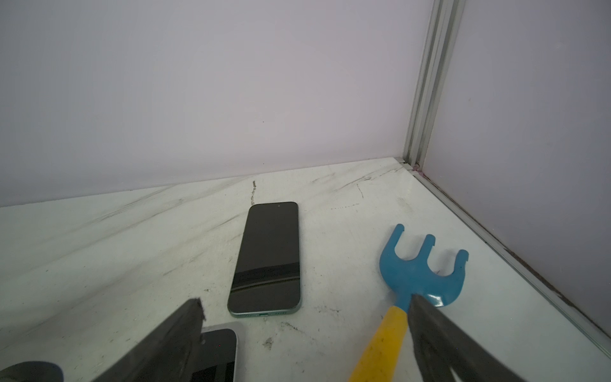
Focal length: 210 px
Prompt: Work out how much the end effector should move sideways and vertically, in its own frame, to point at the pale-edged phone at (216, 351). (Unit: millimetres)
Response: Left: 68 millimeters, down: 97 millimeters

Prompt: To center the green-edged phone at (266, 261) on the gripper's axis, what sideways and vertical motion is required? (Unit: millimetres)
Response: Left: 41 millimeters, down: 89 millimeters

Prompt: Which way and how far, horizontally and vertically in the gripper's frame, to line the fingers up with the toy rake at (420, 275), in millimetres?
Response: Right: 110 millimeters, down: 71 millimeters

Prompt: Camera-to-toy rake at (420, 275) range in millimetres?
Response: About 200 millimeters

